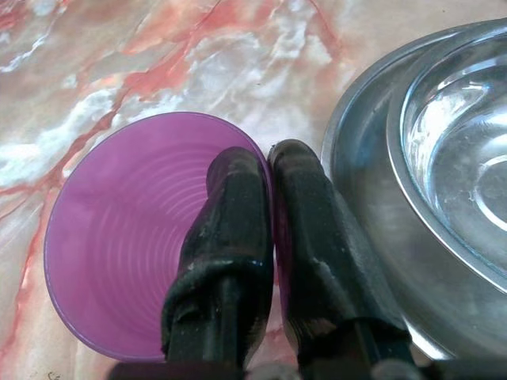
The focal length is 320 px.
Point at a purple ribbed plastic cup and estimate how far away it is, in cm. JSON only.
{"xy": [127, 230], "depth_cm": 12.6}
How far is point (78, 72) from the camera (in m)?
0.318
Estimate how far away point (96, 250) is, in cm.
11.4
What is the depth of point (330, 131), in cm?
18.2
